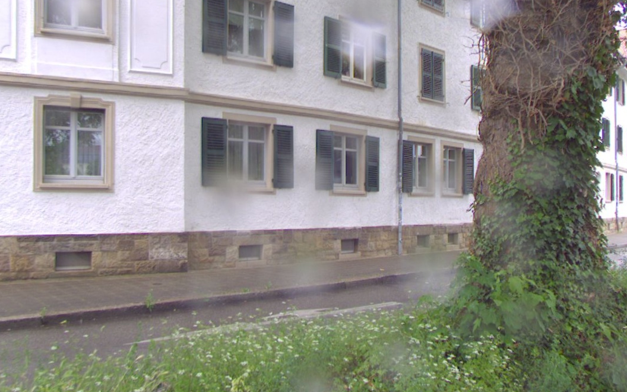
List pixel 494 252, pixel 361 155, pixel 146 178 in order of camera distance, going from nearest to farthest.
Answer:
pixel 494 252
pixel 146 178
pixel 361 155

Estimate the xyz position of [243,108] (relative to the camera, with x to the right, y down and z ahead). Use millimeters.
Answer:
(-1678, -2004, 13991)

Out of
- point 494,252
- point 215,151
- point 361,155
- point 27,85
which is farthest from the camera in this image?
point 361,155

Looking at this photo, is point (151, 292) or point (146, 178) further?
point (146, 178)

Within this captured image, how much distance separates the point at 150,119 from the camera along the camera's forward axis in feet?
40.8

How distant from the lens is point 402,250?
17662mm

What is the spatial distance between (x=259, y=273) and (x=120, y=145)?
12.8 ft

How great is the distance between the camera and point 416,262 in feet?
49.9

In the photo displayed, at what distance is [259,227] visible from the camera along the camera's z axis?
1420cm

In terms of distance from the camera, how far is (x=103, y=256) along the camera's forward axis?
1192 cm

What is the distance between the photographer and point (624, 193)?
36997 millimetres

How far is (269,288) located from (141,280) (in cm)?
265

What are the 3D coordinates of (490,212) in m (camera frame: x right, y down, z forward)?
(1.48, 0.13, 5.00)

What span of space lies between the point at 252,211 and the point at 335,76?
440 centimetres

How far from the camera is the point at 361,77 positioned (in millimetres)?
16931

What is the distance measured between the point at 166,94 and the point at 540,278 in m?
9.77

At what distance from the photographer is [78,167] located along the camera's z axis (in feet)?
40.3

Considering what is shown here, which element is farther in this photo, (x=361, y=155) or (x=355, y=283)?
(x=361, y=155)

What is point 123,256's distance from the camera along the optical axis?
12080mm

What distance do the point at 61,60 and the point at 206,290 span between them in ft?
17.9

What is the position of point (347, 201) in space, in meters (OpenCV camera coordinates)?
(0.91, 0.13, 16.24)

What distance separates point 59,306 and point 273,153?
7029 mm

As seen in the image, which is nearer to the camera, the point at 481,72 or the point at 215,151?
the point at 481,72
